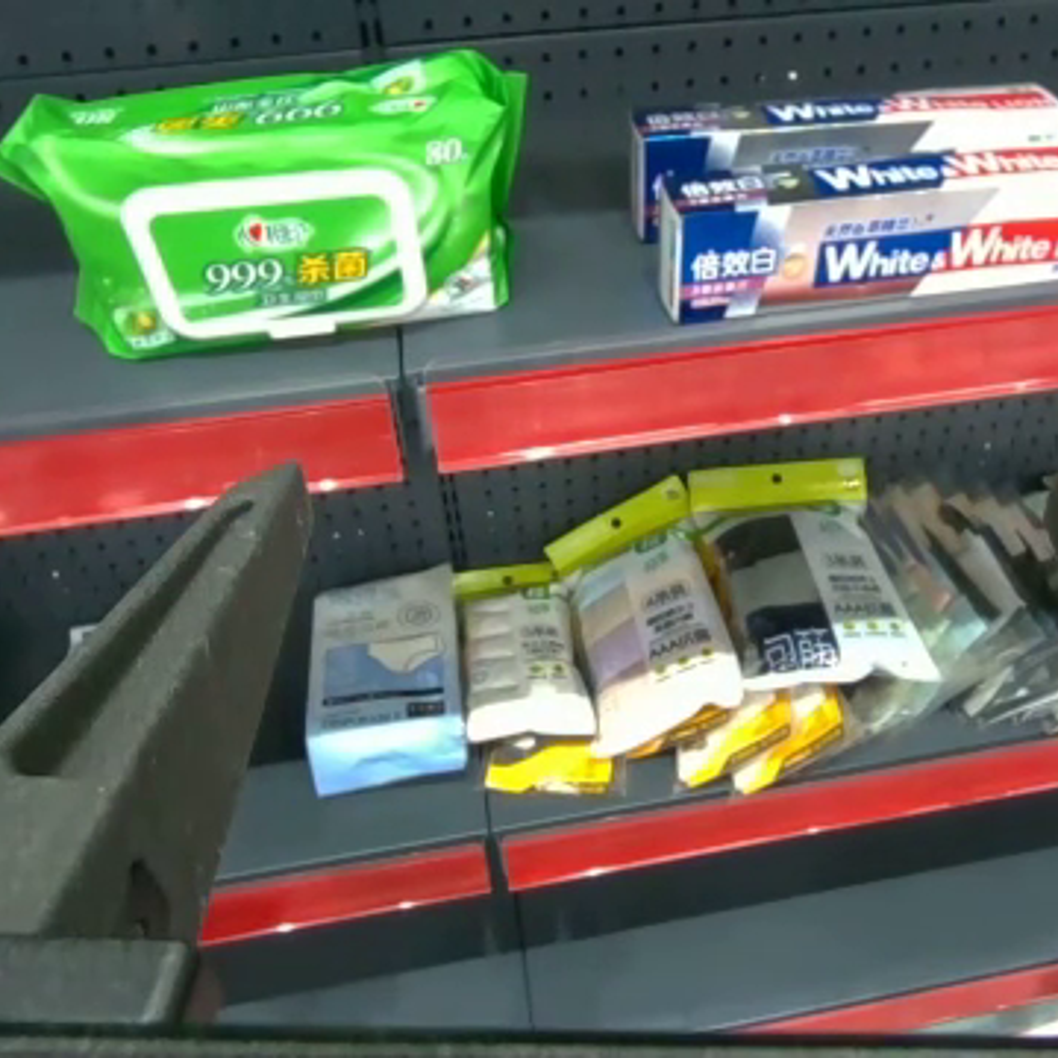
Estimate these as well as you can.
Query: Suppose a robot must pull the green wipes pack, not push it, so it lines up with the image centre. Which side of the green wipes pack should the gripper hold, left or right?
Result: right
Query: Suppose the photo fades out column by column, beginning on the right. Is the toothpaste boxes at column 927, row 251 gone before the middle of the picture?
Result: yes
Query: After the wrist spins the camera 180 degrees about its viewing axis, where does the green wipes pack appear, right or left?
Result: right
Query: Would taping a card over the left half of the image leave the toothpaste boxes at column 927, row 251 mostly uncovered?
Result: yes
